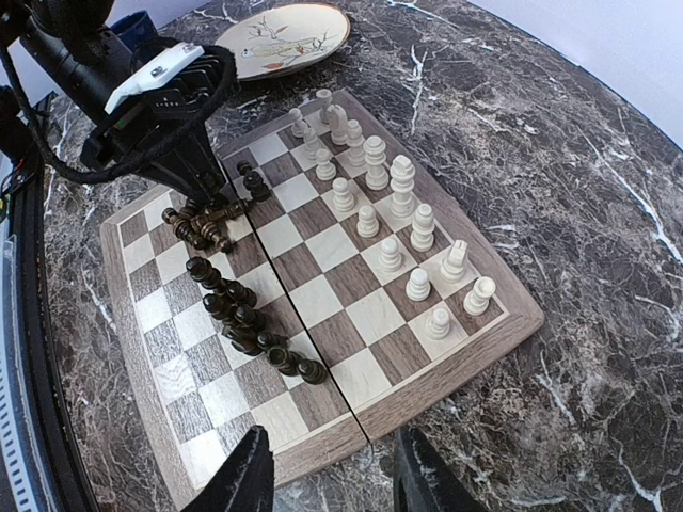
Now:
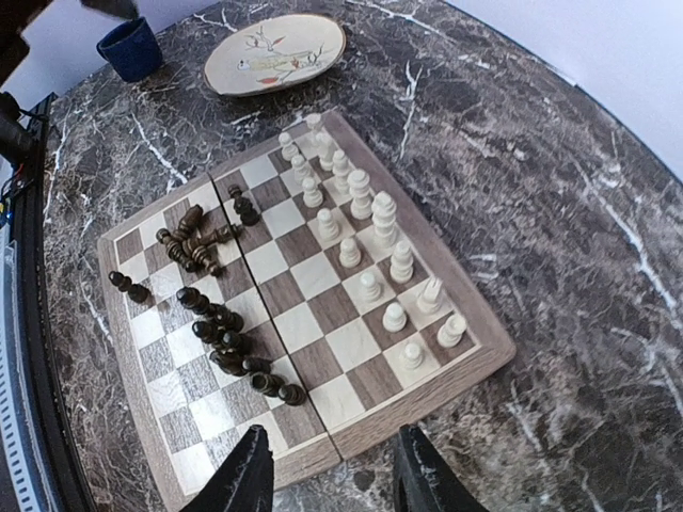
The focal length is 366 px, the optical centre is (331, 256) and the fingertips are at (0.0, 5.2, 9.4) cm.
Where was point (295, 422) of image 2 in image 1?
[315, 402]
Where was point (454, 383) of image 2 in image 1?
[483, 353]
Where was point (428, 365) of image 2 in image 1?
[456, 334]
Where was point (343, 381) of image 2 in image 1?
[366, 355]
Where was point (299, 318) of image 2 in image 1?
[316, 291]
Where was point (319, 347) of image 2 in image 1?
[339, 320]
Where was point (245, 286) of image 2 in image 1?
[258, 261]
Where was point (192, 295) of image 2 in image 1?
[202, 266]
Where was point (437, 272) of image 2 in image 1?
[458, 240]
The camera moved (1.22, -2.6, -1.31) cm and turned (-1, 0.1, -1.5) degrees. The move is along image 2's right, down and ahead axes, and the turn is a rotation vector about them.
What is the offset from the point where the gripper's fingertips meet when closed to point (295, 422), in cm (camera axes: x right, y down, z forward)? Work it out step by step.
Match in image 1: (315, 402)
Lens distortion: too large to triangulate
Estimated depth ≈ 23.3 cm
Right of the camera ≈ -2.5 cm
Down from the camera ≈ 11.4 cm
Offset = (right, down, depth) - fingertips = (-2.5, 11.4, 23.3) - (0.0, 5.2, 9.4) = (-2.5, 6.2, 13.9) cm
If I closed now, would that point be between the fingertips? no
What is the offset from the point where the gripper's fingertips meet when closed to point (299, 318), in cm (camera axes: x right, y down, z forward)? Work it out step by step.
Match in image 1: (316, 291)
Lens distortion: small
With the camera's turn undone = (316, 291) rotated by (1, -0.1, 1.5) degrees = (315, 284)
Shift in y = 284 - 318 = -34 px
Pixels from centre = 284 - 256 = 28 px
Depth = (focal length · move down - pixels from centre · move ahead) / shift = (366 · (-2.6) - 28 · (-1.31)) / (-34) = (-951.6 - (-36.68)) / (-34) = -914.92 / (-34) = 26.9 cm
Right of the camera = (x - centre x) · depth / focal length = (299 - 331) · 26.9 / 366 = -2.4 cm
Down from the camera = (y - centre y) · depth / focal length = (318 - 256) · 26.9 / 366 = 4.6 cm
Offset = (right, down, depth) - fingertips = (-2.4, 4.6, 26.9) - (0.0, 5.2, 9.4) = (-2.4, -0.6, 17.5) cm
If I closed now, would that point be between the fingertips? no
